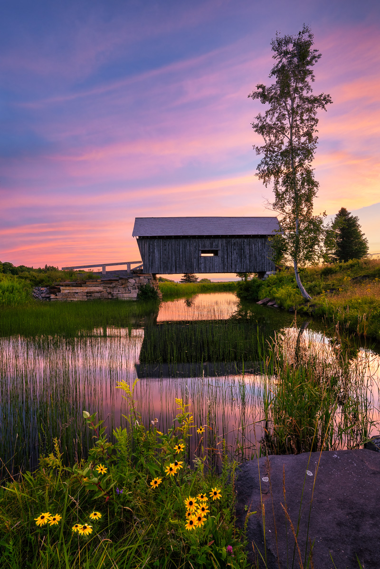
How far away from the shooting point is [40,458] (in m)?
2.35

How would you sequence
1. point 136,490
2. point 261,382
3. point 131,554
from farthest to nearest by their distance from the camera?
1. point 261,382
2. point 136,490
3. point 131,554

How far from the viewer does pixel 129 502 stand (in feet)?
6.69

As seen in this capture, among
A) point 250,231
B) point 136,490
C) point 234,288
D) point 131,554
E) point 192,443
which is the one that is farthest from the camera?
point 234,288

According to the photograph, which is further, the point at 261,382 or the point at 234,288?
the point at 234,288

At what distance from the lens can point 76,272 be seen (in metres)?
25.0

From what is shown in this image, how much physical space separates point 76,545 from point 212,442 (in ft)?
5.69

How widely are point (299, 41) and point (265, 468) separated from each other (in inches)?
856

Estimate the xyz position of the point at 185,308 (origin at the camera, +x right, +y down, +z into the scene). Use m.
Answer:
(-0.24, 1.44, 17.31)

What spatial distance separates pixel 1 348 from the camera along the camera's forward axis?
23.2 ft

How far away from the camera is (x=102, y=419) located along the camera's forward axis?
3.77m

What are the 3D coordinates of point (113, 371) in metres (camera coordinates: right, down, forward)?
(-1.48, 1.69, 5.70)

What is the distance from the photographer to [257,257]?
982 inches

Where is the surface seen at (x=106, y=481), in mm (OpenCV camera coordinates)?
(-577, 1369, 2037)

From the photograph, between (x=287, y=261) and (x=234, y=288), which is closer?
(x=287, y=261)

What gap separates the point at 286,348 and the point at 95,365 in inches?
150

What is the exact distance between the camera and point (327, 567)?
5.38ft

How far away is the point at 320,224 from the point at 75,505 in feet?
57.1

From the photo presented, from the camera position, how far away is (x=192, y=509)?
138 centimetres

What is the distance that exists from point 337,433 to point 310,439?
0.46 m

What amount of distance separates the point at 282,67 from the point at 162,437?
69.1 ft

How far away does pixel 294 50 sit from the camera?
56.0 ft

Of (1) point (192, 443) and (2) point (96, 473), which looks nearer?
(2) point (96, 473)
